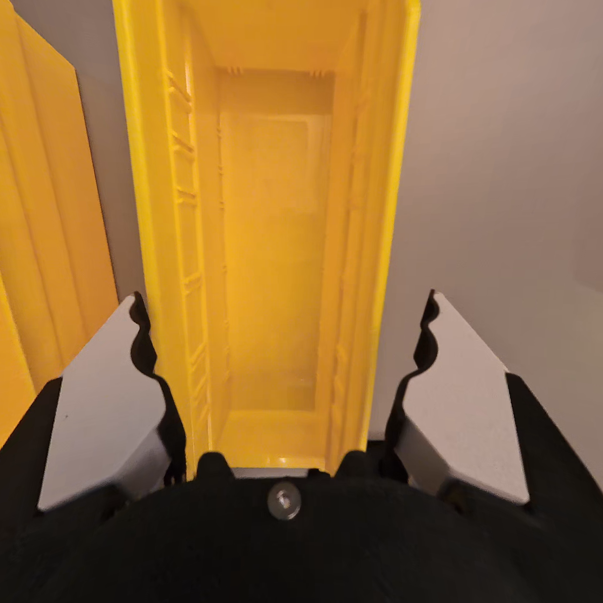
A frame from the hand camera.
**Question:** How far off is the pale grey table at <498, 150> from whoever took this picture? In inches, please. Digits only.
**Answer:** 8.4

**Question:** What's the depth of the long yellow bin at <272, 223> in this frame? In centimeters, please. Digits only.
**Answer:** 21.4

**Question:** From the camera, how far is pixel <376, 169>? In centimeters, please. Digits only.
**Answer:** 12.7

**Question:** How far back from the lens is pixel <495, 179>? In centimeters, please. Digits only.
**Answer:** 21.8

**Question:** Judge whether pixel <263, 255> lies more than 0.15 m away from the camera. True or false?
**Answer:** true

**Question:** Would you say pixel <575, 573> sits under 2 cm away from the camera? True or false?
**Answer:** false

